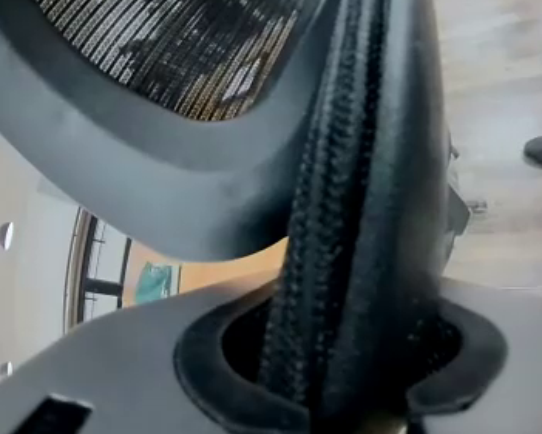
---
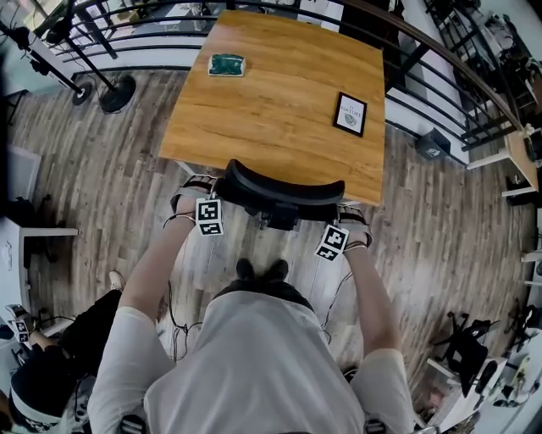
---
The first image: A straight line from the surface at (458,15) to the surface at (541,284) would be 60.8 in long.
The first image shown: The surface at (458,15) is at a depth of 29.3 in.
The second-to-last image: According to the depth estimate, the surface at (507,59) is 22.4 in from the camera.
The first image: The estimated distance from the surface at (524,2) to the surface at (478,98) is 31.0 in.
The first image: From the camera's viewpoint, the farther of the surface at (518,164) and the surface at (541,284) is the surface at (518,164).
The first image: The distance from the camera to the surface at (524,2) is 16.5 in.
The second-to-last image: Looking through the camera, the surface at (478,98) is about 27.8 in away.
